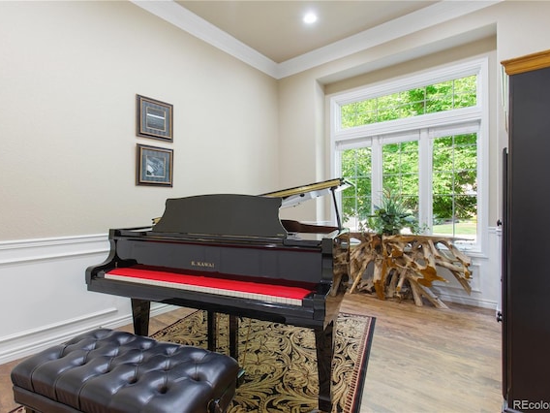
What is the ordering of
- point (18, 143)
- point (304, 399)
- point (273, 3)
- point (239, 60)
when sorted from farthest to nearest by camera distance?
1. point (239, 60)
2. point (273, 3)
3. point (18, 143)
4. point (304, 399)

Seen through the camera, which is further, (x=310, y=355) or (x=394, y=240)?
(x=394, y=240)

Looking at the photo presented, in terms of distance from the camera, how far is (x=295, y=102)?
4.43m

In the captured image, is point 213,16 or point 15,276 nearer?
point 15,276

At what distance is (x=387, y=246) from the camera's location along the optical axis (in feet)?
11.3

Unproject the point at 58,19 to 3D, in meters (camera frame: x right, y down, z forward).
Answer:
(-1.73, -1.49, 2.27)

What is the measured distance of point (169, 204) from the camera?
1968mm

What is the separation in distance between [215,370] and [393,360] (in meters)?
1.52

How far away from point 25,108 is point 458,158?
430 cm

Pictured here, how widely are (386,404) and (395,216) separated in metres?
2.29

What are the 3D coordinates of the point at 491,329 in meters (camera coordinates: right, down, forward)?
(1.93, 1.10, 2.66)

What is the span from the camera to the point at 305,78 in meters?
4.31

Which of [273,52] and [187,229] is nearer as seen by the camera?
[187,229]

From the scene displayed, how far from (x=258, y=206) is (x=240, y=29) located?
283cm

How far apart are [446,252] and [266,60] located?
3.53 metres

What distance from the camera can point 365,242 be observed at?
3.68 metres

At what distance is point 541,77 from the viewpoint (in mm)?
1266

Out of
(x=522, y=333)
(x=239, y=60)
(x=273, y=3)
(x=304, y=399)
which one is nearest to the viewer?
(x=522, y=333)

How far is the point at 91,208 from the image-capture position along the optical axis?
8.11ft

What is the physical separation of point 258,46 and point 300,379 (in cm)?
388

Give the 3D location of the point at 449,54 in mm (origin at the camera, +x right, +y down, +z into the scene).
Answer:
(2081, -1809, 3527)

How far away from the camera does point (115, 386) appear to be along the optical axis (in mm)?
1024

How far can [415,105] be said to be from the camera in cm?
382
